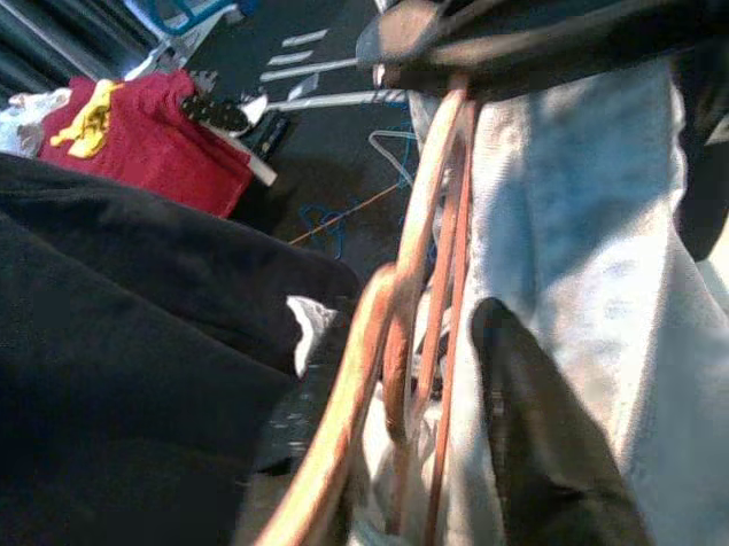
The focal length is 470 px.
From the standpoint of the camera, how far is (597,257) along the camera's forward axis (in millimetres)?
133

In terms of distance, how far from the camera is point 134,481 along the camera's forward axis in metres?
0.236

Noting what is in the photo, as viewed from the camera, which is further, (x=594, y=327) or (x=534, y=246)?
(x=534, y=246)

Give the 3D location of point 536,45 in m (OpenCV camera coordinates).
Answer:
(0.039, -0.052, 0.104)

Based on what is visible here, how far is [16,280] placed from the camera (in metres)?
0.228

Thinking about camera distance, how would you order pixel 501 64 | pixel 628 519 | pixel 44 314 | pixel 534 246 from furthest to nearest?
pixel 44 314 > pixel 534 246 > pixel 501 64 > pixel 628 519

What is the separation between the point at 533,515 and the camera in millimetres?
66

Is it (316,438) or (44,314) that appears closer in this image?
(316,438)

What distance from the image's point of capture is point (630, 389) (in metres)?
0.100

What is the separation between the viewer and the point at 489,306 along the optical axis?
9.9 cm

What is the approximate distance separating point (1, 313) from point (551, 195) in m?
0.242

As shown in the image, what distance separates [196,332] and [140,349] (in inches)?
1.50

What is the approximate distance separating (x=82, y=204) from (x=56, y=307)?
7.7cm

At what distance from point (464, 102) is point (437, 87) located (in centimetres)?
1.4

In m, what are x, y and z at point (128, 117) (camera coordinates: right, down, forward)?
(-0.606, -0.399, 1.192)

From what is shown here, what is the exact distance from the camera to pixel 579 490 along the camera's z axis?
0.062 meters

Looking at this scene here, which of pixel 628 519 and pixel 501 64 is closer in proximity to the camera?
pixel 628 519

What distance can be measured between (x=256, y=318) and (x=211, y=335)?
0.042 m

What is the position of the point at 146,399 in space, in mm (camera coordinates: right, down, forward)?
(-119, 69, 254)

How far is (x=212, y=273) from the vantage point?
0.341 m

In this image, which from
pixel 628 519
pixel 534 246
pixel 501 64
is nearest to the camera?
pixel 628 519

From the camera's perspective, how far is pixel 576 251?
0.455 feet

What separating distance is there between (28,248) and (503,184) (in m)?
0.236
